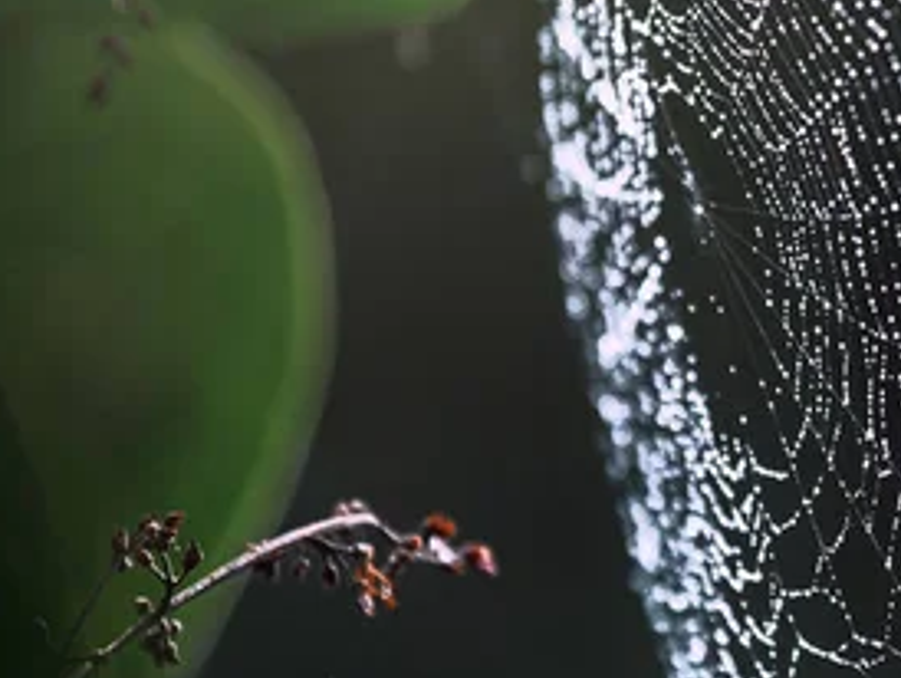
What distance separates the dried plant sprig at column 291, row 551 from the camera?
Roughly 14.8 inches.

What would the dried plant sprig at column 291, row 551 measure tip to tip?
Roughly 2.4 inches.

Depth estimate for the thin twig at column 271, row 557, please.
Roughly 14.3 inches.

